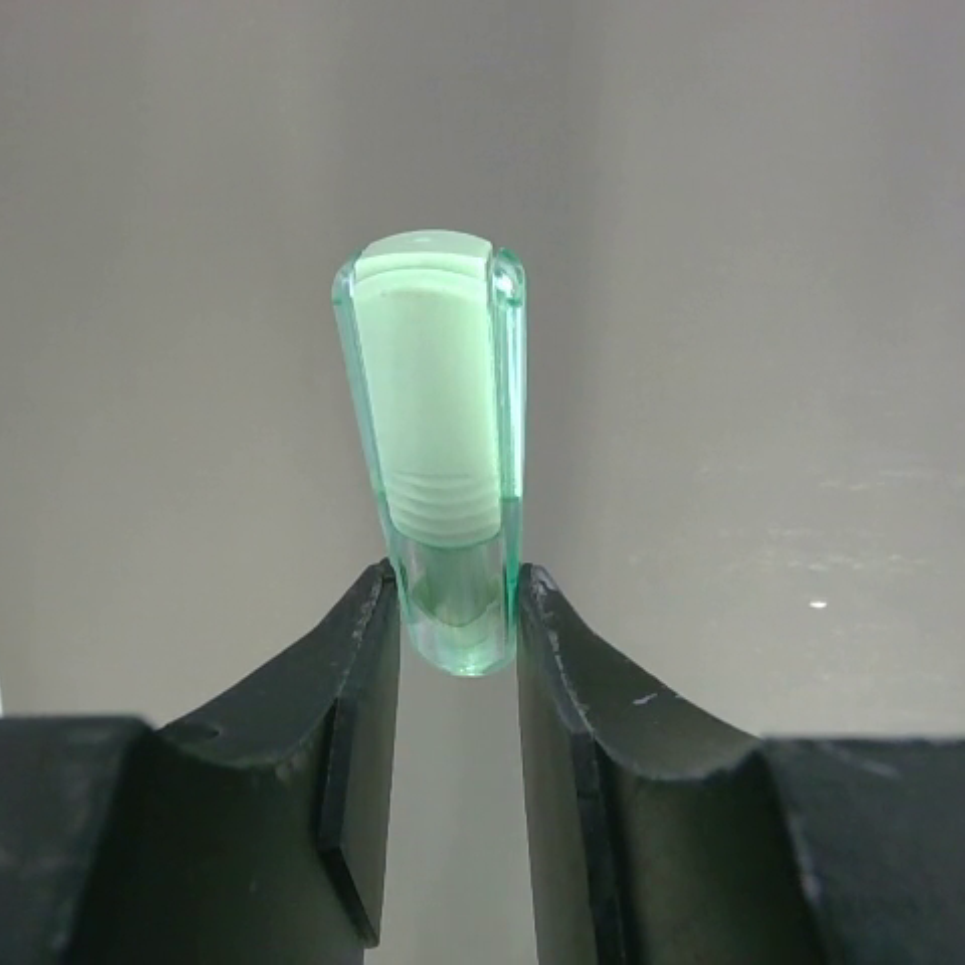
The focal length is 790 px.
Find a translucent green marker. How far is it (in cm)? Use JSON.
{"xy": [431, 302], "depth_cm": 12.2}
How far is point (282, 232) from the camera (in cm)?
26.1
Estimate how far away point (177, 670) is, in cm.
31.3
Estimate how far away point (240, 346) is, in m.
0.274
